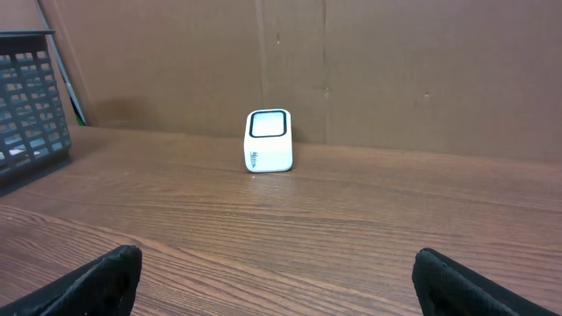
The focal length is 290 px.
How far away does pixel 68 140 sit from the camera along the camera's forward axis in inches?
25.12

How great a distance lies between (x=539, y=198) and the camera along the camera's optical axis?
1.340ft

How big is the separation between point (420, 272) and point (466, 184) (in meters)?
0.446

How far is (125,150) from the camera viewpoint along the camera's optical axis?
704 mm

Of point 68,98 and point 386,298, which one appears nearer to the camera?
point 386,298

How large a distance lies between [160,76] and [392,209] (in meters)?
0.661

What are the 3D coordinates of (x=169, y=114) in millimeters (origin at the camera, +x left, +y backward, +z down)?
(307, -803, -120)

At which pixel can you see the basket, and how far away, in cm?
(31,97), 54.9 cm

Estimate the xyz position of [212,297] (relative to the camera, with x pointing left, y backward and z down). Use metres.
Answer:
(0.071, -0.301, 0.149)

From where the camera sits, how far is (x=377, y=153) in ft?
1.915

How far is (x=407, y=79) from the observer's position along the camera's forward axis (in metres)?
0.532

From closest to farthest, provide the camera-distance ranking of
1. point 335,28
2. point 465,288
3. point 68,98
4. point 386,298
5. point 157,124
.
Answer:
point 465,288 < point 386,298 < point 335,28 < point 157,124 < point 68,98

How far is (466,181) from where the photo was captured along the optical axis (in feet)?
1.519

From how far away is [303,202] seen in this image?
447 millimetres

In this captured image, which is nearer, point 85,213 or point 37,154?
point 85,213

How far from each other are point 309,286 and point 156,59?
2.244ft

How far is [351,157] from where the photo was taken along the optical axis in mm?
576

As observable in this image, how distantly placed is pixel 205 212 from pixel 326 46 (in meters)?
0.389

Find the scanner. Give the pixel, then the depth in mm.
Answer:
(270, 141), 526 mm
